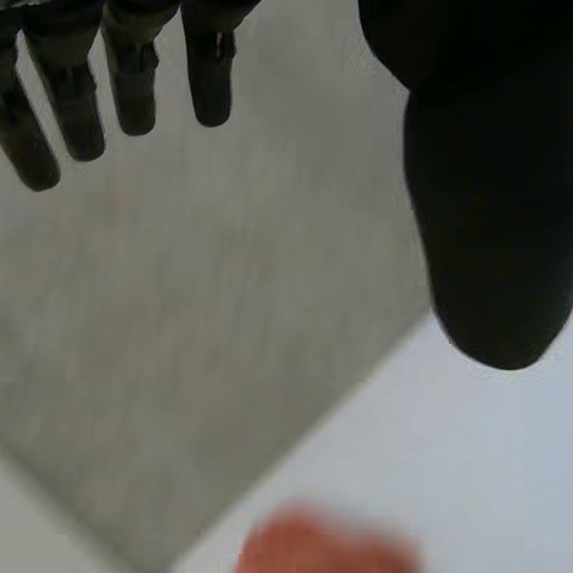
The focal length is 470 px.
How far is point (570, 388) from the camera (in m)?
0.359
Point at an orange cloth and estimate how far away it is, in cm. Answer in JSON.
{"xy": [327, 548], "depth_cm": 33.7}
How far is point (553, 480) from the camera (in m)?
0.310
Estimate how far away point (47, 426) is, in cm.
58.3
